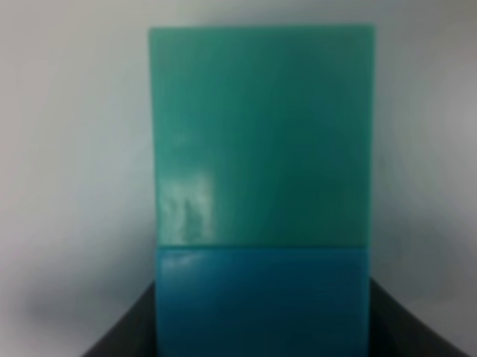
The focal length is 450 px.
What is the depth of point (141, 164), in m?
0.125
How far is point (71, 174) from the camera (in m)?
0.125
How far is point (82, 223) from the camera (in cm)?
12.6
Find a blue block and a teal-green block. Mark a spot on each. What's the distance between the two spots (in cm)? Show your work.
Blue block: at (267, 301), depth ≈ 9.8 cm
Teal-green block: at (262, 109), depth ≈ 9.3 cm
Offset across the image ≈ 4.1 cm
Depth offset = 9.8 - 9.3 = 0.5 cm
Straight-line distance = √(offset across the image² + depth offset²) = √(4.1² + 0.5²) = 4.1 cm
